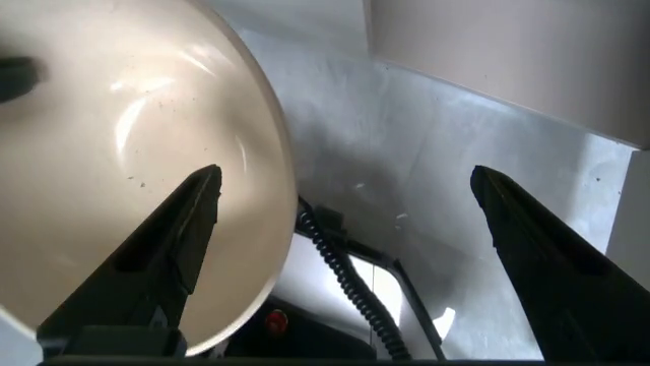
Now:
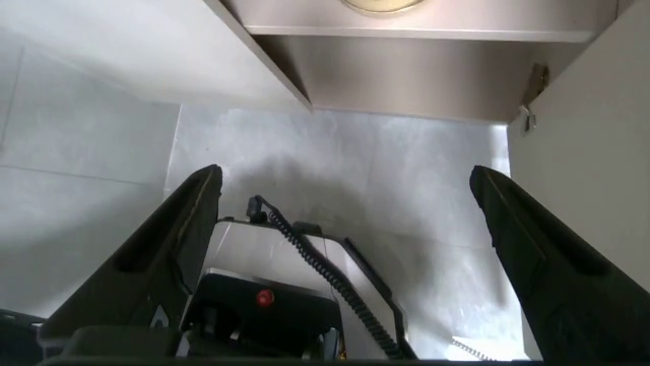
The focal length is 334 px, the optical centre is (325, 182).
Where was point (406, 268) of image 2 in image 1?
[433, 279]
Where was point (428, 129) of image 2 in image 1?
[505, 118]
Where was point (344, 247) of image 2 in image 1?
[394, 274]
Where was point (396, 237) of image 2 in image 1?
[431, 242]
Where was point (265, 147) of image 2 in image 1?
[285, 93]
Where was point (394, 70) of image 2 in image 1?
[503, 30]
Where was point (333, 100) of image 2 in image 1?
[403, 53]
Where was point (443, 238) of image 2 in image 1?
[488, 255]
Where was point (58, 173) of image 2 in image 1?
out of view
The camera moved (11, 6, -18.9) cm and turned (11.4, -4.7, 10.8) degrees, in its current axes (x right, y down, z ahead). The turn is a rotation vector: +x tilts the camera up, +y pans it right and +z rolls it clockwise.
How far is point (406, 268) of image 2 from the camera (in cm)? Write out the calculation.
In image 1: (433, 279)
Lens distortion: small
Without the rotation = (433, 279) rotated by (-11.4, 4.7, -10.8) degrees = (499, 333)
Parallax in x = 499 − 406 = 93 px
Pixels from centre = 499 − 325 = 174 px
Depth = (focal length × move right − pixels from centre × move ahead) / parallax = (334 × 11 − 174 × (-18.9)) / 93 = (3674 − (-3288.6)) / 93 = 6962.6 / 93 = 74.9 cm
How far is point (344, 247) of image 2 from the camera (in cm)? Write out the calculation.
In image 1: (394, 274)
Lens distortion: small
Without the rotation = (394, 274) rotated by (-11.4, 4.7, -10.8) degrees = (454, 334)
Parallax in x = 454 − 344 = 110 px
Pixels from centre = 454 − 325 = 129 px
Depth = (focal length × move right − pixels from centre × move ahead) / parallax = (334 × 11 − 129 × (-18.9)) / 110 = (3674 − (-2438.1)) / 110 = 6112.1 / 110 = 55.6 cm
